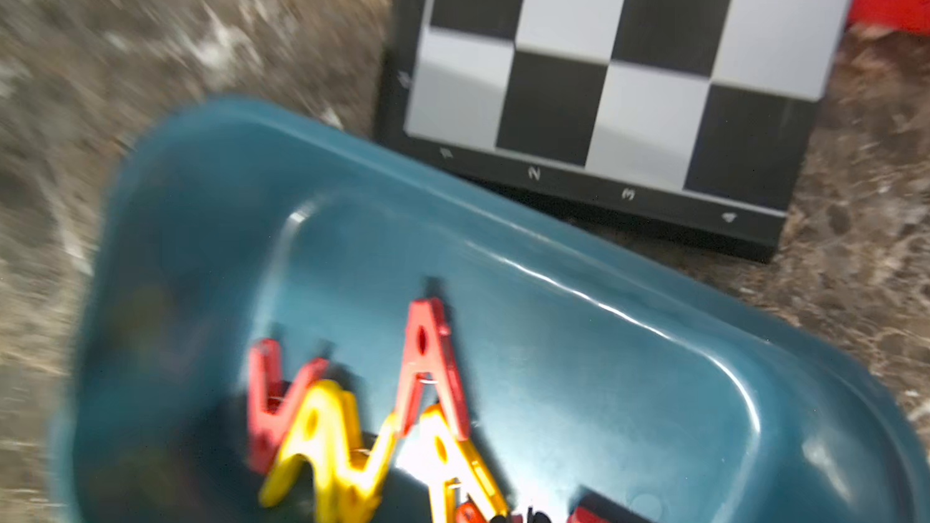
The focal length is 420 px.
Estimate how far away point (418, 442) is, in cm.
18.7
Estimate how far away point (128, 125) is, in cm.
20.6
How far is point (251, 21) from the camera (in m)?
0.190
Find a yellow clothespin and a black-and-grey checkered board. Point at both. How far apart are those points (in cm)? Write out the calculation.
Yellow clothespin: at (320, 441), depth ~ 18.1 cm
Black-and-grey checkered board: at (612, 53), depth ~ 13.6 cm
Offset across the image ~ 17.4 cm
Depth offset = 18.1 - 13.6 = 4.5 cm
Straight-line distance = sqrt(offset across the image**2 + depth offset**2) = sqrt(17.4**2 + 4.5**2) = 18.0 cm
